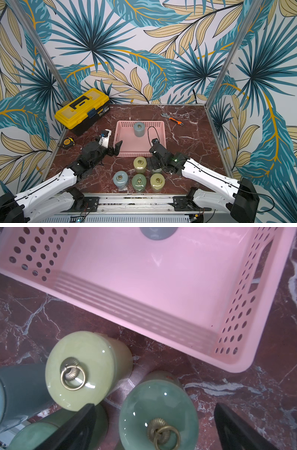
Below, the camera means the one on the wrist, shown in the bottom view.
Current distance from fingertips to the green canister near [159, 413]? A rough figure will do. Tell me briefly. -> Distance is 3 cm.
